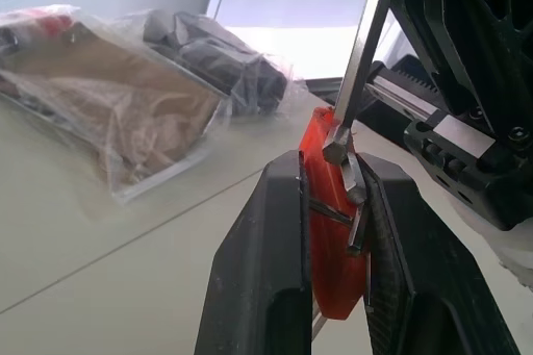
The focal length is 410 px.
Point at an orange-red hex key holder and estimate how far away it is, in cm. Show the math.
Pixel: (331, 224)
Endpoints: (323, 107), (344, 319)
Apparent size = √((344 - 323)² + (319 - 107)²) = 213 px
Real size ≈ 4.6 cm
Depth = focal length × real size / apparent size = 410 × 4.6 / 213 = 8.9 cm
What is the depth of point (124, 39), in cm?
48.8
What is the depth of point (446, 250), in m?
0.066
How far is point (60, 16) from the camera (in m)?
0.475
